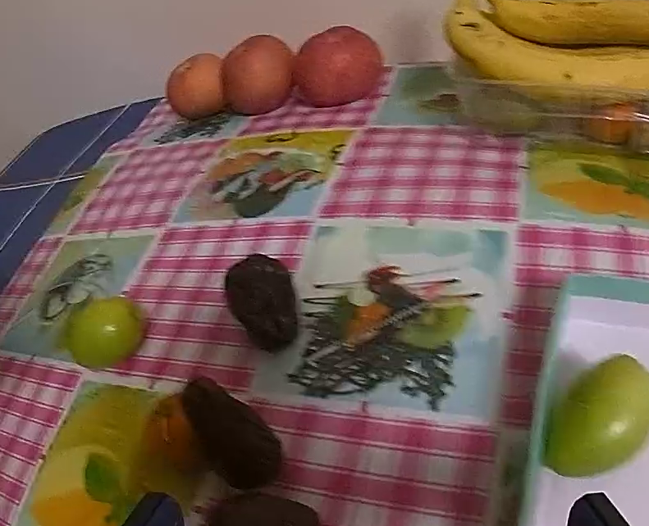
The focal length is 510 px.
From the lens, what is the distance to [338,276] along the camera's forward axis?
0.279 metres

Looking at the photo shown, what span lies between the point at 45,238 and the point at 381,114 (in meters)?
0.321

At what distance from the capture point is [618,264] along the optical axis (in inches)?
9.04

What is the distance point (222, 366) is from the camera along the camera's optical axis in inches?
10.11

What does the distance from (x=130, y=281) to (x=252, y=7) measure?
0.329 meters

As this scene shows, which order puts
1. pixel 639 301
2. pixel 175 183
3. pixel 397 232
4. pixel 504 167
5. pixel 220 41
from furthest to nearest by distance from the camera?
1. pixel 220 41
2. pixel 175 183
3. pixel 504 167
4. pixel 397 232
5. pixel 639 301

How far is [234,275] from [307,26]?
1.119 ft

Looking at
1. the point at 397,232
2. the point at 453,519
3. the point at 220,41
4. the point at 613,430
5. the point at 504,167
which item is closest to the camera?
the point at 613,430

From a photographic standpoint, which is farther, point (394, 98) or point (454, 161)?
point (394, 98)

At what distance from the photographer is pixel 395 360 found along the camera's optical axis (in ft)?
0.759

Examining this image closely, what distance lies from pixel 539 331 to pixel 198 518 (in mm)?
181

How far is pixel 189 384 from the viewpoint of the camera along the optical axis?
187 mm

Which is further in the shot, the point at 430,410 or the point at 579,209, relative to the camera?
the point at 579,209

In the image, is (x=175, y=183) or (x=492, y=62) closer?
(x=492, y=62)

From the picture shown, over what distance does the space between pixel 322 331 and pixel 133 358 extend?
11.7cm

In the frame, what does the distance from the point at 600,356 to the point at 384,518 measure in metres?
0.119

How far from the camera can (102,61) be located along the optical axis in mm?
587

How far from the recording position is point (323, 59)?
0.407 metres

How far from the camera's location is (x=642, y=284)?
19.0cm

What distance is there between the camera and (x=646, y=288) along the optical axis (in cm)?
19.1

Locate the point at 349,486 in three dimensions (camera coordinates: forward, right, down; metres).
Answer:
(0.192, 0.009, 0.091)

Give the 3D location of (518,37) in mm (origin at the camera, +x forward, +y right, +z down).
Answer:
(319, 132, -169)

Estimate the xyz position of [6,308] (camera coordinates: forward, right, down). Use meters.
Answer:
(0.366, -0.271, 0.025)
